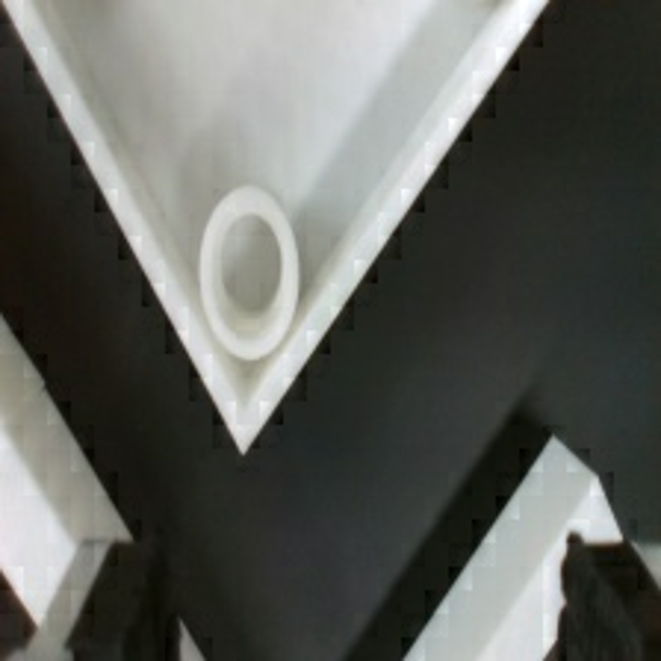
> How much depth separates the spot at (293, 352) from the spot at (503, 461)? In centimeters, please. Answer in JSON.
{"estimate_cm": 4.7}
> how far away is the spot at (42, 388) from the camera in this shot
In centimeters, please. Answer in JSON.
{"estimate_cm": 17.4}
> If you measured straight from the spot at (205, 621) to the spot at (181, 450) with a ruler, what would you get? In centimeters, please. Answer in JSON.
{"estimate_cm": 4.3}
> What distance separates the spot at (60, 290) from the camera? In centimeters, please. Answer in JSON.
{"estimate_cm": 17.3}
